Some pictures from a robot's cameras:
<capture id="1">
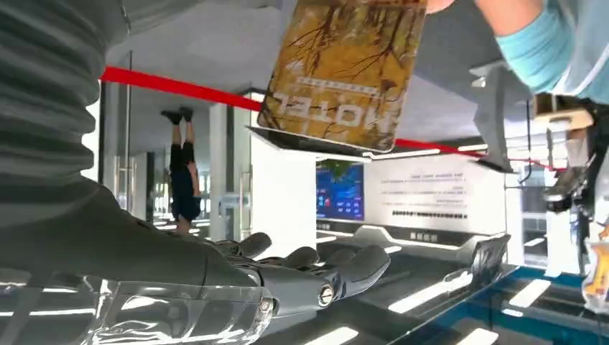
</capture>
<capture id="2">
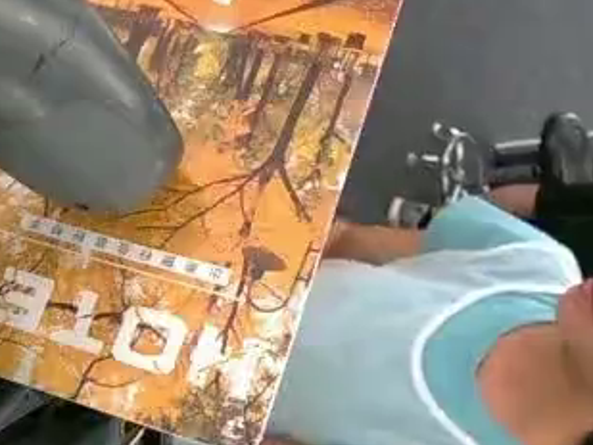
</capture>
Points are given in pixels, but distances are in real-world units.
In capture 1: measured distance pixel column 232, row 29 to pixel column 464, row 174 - 5.78 metres
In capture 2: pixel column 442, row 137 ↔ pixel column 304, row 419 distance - 2.01 metres
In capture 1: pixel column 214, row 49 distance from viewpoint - 2.46 metres
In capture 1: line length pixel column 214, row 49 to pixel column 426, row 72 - 1.97 metres
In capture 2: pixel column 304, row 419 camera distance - 0.91 metres
